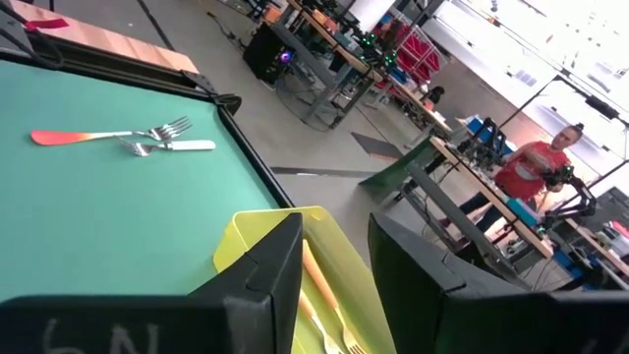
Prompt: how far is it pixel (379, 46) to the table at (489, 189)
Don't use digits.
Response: One hundred eighty-two centimetres

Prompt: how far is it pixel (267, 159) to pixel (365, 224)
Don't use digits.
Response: Ninety-six centimetres

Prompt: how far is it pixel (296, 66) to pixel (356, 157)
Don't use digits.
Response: One hundred twenty-four centimetres

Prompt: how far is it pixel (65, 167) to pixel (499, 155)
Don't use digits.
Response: Three hundred thirty-three centimetres

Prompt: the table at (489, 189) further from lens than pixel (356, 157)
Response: No

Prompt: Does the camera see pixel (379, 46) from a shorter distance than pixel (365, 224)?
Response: No

